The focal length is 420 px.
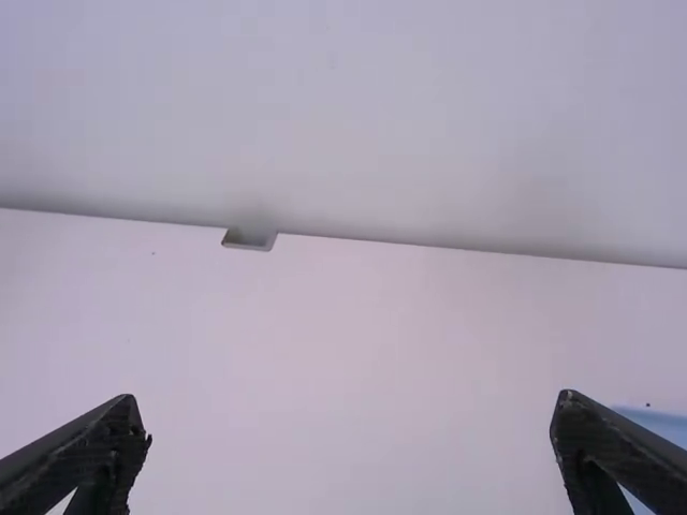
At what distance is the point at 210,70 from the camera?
41.2 centimetres

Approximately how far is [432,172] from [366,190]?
0.253 ft

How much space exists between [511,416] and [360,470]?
136 mm

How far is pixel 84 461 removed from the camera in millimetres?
75

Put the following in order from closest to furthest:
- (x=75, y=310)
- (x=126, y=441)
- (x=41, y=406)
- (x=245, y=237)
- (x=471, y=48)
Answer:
1. (x=126, y=441)
2. (x=471, y=48)
3. (x=41, y=406)
4. (x=75, y=310)
5. (x=245, y=237)

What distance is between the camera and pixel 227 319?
0.440 metres

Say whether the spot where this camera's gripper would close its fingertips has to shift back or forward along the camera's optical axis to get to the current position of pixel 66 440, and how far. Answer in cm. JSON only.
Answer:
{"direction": "back", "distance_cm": 2.3}

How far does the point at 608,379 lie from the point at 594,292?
100 millimetres

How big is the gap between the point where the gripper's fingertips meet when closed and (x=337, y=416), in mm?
288

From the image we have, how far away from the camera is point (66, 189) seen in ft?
1.864

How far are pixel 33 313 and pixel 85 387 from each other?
13.0 centimetres

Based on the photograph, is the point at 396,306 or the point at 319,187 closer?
the point at 396,306

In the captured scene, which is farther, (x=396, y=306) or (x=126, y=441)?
(x=396, y=306)

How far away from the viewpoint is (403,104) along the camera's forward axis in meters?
0.404

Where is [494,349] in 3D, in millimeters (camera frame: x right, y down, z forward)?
(143, 83, 401)

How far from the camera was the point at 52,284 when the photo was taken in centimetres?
48.4

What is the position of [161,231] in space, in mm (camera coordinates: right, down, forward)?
(-234, -40, 535)

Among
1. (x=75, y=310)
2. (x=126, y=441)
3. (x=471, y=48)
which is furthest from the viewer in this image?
(x=75, y=310)

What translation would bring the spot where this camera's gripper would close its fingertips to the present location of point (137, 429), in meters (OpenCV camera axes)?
(-0.048, 0.003, 0.000)

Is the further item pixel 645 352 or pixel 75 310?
pixel 75 310

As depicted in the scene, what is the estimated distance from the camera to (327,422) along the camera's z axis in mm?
363

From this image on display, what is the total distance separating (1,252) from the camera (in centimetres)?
52.5

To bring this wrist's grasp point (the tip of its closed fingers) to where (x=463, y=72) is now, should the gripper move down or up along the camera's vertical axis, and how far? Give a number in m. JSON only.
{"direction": "up", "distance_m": 0.205}

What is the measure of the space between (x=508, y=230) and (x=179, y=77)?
39.3 cm

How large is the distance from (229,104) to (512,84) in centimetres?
27.7

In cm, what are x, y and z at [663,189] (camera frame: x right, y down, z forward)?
(32.1, -7.4, 41.9)

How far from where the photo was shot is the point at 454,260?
1.564 ft
